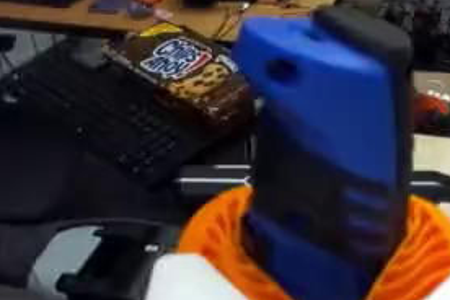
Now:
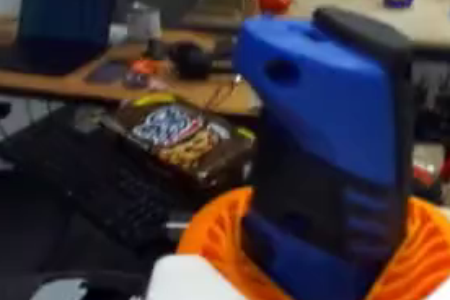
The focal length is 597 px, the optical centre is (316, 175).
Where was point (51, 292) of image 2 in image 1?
[65, 241]
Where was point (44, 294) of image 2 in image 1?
[58, 243]
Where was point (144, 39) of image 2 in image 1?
out of view
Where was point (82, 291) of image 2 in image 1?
[96, 239]
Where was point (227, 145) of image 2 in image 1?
[237, 79]
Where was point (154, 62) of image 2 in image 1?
out of view
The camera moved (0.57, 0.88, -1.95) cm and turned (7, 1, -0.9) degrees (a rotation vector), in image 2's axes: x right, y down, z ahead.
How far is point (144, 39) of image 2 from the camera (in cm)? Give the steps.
Match in image 1: out of view, so can't triangulate
Depth by eye ≈ 189.8 cm
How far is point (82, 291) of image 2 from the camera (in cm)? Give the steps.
Match in image 1: (96, 239)
Lens distortion: small
With the camera's turn undone = (96, 239) rotated by (-7, -1, 0.9) degrees = (78, 311)
Parallax in y = 311 - 291 = 20 px
Pixels from centre = 311 - 175 = 136 px
Depth = (focal length * move down - pixels from centre * move ahead) / parallax = (597 * 0.88 - 136 * (-1.95)) / 20 = (525.36 - (-265.2)) / 20 = 790.56 / 20 = 39.5 cm
